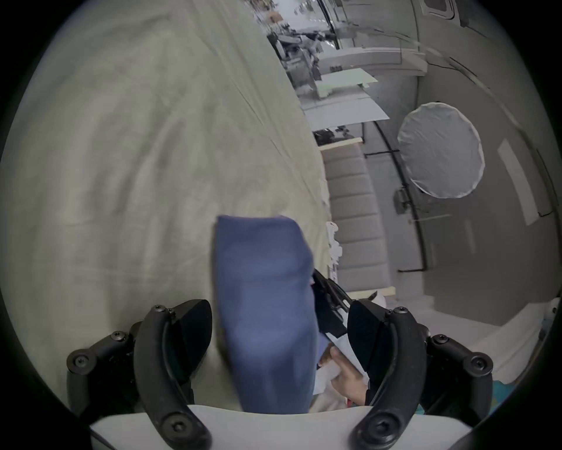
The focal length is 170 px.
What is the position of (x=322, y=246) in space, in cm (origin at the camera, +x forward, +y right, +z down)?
(60.5, 15.3, 7.7)

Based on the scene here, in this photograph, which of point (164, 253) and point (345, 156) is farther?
point (345, 156)

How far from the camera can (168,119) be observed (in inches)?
2.84

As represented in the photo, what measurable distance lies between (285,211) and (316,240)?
0.901ft

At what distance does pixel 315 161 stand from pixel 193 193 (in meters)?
0.824

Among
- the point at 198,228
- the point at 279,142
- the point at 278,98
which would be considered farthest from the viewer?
the point at 278,98

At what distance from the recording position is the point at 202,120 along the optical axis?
3.97 inches

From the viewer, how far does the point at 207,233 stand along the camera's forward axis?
0.337ft

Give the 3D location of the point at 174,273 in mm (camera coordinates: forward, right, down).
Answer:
(75, -57, 25)

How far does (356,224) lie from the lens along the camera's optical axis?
40.00 inches

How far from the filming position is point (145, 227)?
0.203 feet

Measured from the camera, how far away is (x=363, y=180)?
3.491 ft

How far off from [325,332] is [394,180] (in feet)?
25.033

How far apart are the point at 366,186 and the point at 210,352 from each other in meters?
1.212

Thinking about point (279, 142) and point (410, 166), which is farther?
point (410, 166)

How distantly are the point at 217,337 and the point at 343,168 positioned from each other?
4.181ft

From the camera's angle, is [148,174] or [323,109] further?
[323,109]

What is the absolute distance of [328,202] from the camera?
3.584 feet

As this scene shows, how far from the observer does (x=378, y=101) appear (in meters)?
5.001

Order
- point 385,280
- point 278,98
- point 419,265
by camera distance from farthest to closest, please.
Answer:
point 419,265, point 385,280, point 278,98

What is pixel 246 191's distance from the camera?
0.504ft

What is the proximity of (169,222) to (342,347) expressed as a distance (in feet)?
0.836

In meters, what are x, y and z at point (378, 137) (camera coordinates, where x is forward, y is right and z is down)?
(6.866, 4.990, -4.553)
